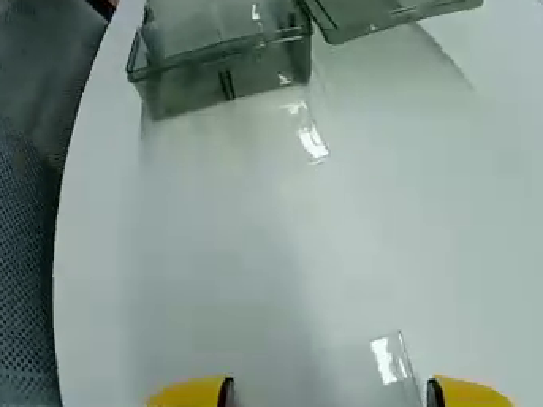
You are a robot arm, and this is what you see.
For the log: distance between point (59, 385) and point (513, 309) (cm)? Round it. Spell it out.

Twenty-five centimetres

Is point (59, 385) farther from the camera than point (501, 91)? (Y/N)

N

Check whether point (255, 380) lies at a greater depth than point (263, 289). (Y/N)

N

What depth does the camera see point (513, 309) at (cm)? Round it. Spell it out.

Thirteen centimetres

